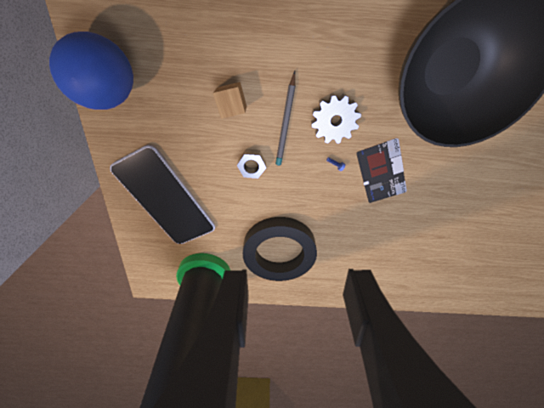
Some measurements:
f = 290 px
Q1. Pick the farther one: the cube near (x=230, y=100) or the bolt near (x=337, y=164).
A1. The bolt.

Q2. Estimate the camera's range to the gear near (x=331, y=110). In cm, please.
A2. Approximately 33.0 centimetres.

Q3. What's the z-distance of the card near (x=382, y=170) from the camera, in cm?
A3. Approximately 38.6 centimetres.

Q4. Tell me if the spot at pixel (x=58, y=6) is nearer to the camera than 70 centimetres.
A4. Yes.

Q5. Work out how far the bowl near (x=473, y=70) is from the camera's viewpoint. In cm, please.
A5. Approximately 31.5 centimetres.

